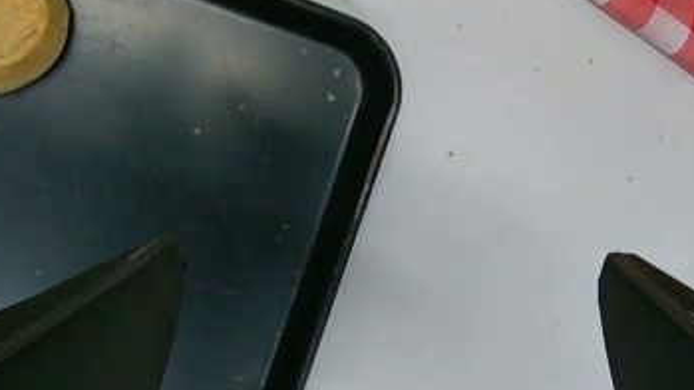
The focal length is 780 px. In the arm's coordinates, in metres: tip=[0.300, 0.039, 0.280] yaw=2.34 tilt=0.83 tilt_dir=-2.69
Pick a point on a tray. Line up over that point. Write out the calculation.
Tray: pixel (215, 108)
Spot straight below the gripper: (240, 151)
Offset right in the picture ~ -0.012 m
Offset up in the picture ~ 0.023 m
Picture right, in the arm's axes = (cos(yaw), sin(yaw)) = (cos(2.34), sin(2.34)) = (-0.696, 0.718)
Picture up, in the arm's axes = (-sin(yaw), cos(yaw)) = (-0.718, -0.696)
Move = offset right * picture right + offset up * picture up = -0.012 * (-0.696, 0.718) + 0.023 * (-0.718, -0.696) = (-0.008, -0.025) m
Target = tip + move = (0.300, 0.039) + (-0.008, -0.025) = (0.292, 0.014) m
Length of the move = sqrt((-0.008)**2 + (-0.025)**2) = 0.026 m
Lined up to begin with (within 0.02 m)? 0.026 >= 0.02, so no
